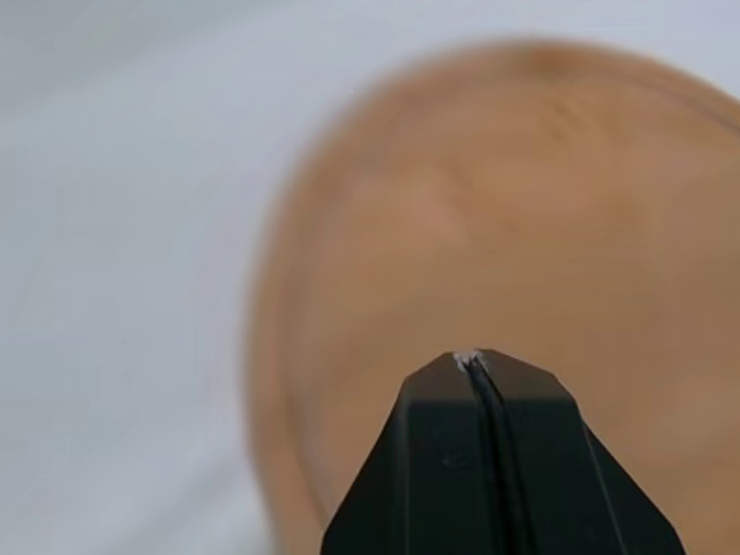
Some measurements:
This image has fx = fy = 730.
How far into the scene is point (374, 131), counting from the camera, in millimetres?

212 millimetres

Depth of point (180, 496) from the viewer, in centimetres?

17.2 centimetres

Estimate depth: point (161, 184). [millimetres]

204 millimetres

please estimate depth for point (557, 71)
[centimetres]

23.5 centimetres

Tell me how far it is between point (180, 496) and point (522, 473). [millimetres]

127 millimetres

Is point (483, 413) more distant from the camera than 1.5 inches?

Yep

